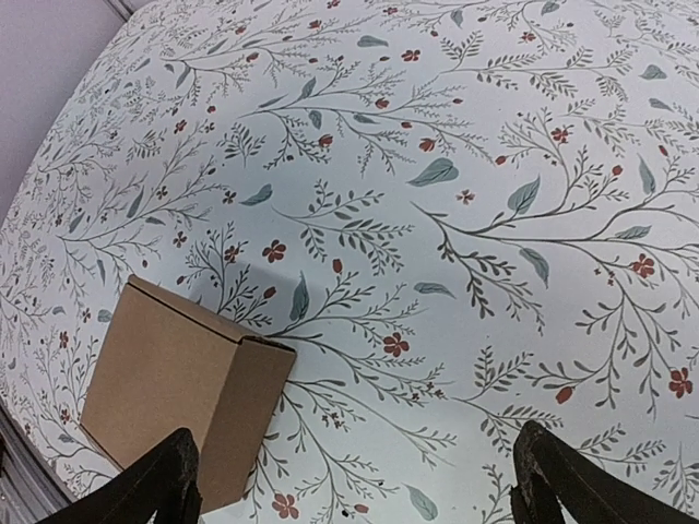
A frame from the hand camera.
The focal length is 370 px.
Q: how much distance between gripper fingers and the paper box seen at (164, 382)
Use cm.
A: roughly 12.7 cm
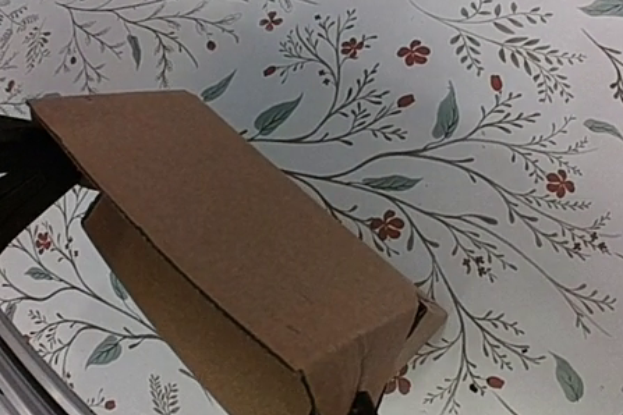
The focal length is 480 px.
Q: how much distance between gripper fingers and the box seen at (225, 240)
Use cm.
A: roughly 4.6 cm
